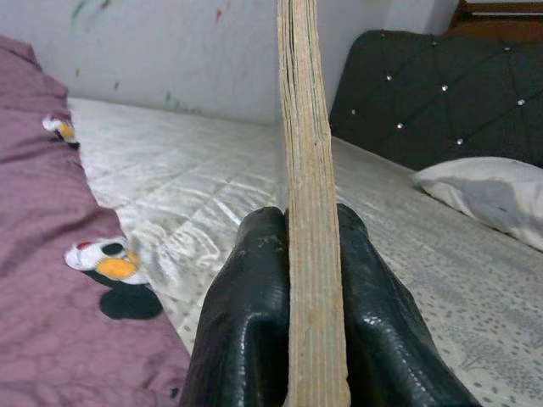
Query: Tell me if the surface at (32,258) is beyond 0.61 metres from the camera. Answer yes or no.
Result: No
